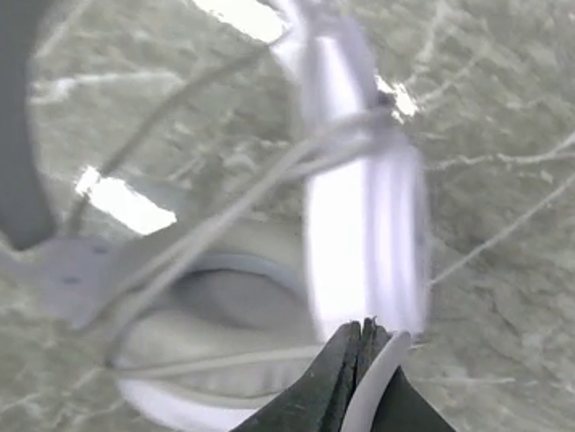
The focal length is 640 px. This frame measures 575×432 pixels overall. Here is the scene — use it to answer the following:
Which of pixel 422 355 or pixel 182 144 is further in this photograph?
pixel 182 144

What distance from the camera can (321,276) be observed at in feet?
0.68

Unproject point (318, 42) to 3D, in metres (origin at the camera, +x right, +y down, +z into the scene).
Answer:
(0.010, -0.054, 0.202)

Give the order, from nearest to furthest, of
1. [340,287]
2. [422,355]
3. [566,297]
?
1. [340,287]
2. [566,297]
3. [422,355]

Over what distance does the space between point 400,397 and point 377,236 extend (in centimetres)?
11.2

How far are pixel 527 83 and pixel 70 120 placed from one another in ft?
1.02

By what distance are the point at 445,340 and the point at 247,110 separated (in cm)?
20.3

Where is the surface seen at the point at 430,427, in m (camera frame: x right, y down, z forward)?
(0.019, 0.028, 0.081)

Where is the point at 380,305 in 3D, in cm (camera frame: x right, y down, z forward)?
(3.0, 2.9, 20.3)

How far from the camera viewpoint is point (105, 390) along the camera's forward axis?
18.69 inches

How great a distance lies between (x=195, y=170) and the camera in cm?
44.9

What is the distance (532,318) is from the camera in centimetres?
39.2

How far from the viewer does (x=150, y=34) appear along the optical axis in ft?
1.49

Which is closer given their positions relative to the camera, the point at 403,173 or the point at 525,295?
the point at 403,173

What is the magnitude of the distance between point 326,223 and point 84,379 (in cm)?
33.6

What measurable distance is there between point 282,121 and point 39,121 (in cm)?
17.6

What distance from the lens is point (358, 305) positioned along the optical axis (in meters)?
0.20

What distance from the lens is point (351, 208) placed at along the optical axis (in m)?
0.20

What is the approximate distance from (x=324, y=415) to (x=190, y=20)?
1.302ft

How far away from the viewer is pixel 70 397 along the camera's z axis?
48.2 cm

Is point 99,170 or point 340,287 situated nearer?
point 340,287

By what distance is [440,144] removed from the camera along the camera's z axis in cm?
40.5

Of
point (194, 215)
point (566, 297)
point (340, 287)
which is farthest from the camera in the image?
point (194, 215)
